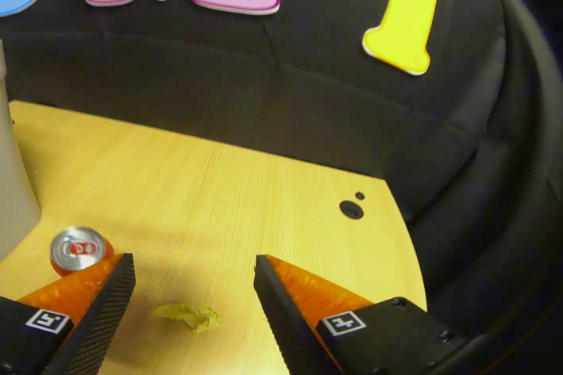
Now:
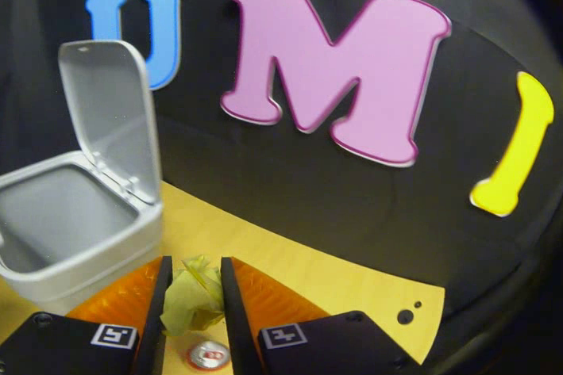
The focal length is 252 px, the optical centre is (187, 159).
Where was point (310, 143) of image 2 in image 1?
[171, 10]
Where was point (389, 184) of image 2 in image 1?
[263, 35]
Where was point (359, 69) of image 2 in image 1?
out of view
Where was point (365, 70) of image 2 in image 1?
out of view
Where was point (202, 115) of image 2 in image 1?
[71, 19]
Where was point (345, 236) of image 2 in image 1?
[238, 114]
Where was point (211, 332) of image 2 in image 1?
[107, 230]
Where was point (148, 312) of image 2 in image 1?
on the gripper
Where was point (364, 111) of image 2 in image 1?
out of view
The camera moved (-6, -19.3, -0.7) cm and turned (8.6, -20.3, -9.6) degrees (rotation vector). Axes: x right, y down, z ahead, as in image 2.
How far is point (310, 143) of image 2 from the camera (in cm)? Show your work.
In image 1: (171, 10)
Lens distortion: too large to triangulate
Depth by eye ≈ 40.3 cm
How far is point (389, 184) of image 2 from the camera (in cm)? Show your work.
In image 1: (263, 35)
Lens distortion: too large to triangulate
Depth by eye ≈ 33.5 cm
